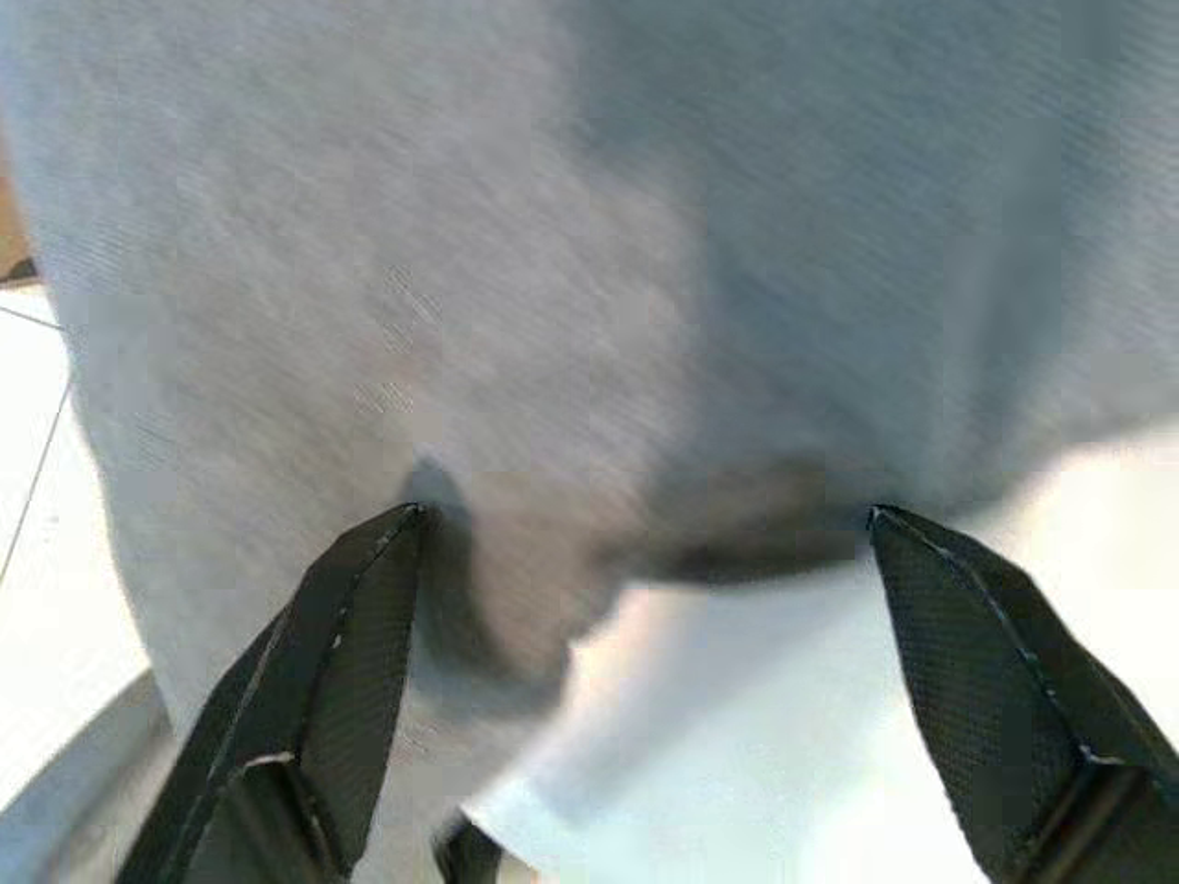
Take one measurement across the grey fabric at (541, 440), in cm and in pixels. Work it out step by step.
Real size ≈ 14.8 cm
Edges: (91, 440), (1084, 440)
Apparent size = 1084 − 91 = 993 px
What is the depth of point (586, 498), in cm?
9.9
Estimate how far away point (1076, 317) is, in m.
0.094
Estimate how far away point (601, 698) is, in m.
0.117
